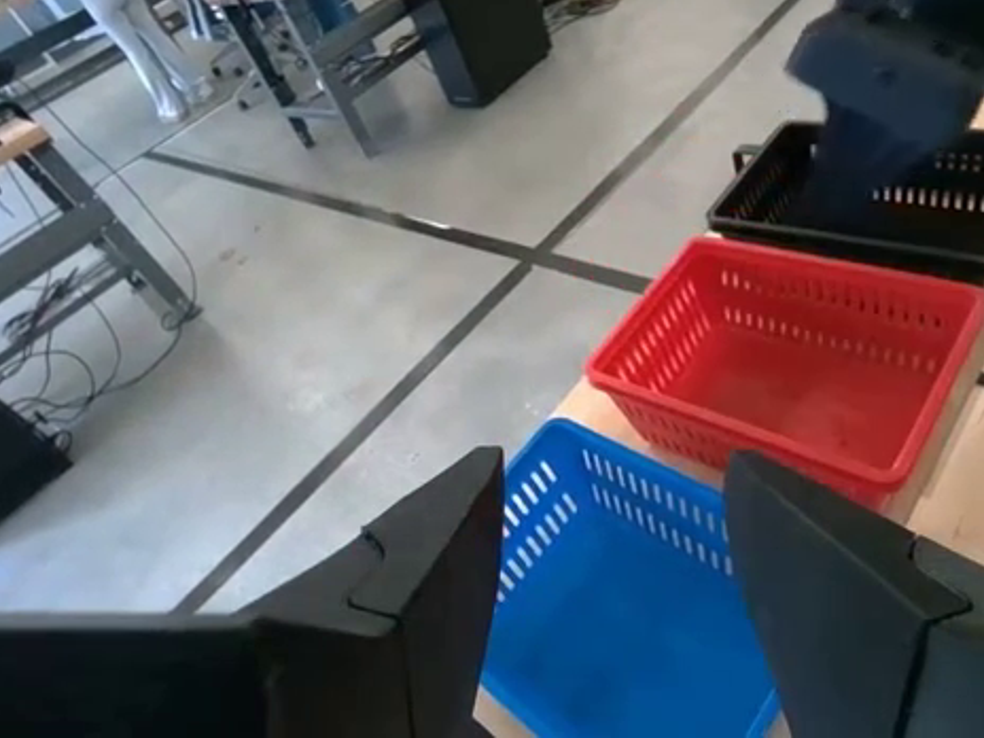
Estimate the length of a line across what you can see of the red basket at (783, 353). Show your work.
True span ≈ 15.6 cm
Edges: (622, 321), (943, 401)
Apparent span = √((943 − 622)² + (401 − 321)²) = 331 px
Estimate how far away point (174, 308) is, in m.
2.850
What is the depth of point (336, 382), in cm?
222.7
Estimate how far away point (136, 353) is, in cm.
276.4
